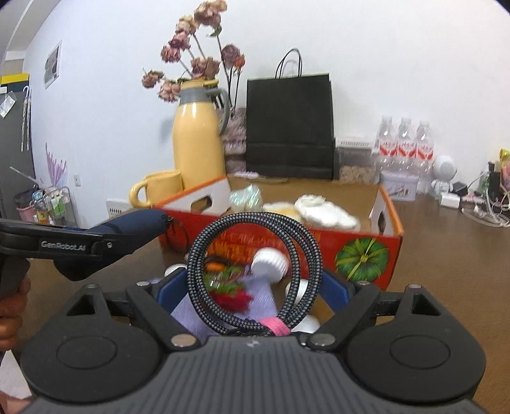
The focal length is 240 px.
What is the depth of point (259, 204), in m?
0.44
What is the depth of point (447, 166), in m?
0.51
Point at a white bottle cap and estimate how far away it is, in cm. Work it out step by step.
Position in the image: (270, 263)
Endpoints: (254, 256), (286, 271)
Apparent size = √((286 - 254)² + (271 - 256)²) = 35 px
Physical size ≈ 3.9 cm
Distance = focal length · physical size / apparent size = 240 · 3.9 / 35 = 26.7 cm
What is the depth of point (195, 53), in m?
0.74
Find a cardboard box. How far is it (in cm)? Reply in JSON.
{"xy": [365, 255], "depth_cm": 22.6}
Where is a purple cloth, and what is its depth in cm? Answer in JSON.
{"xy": [263, 306], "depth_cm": 21.7}
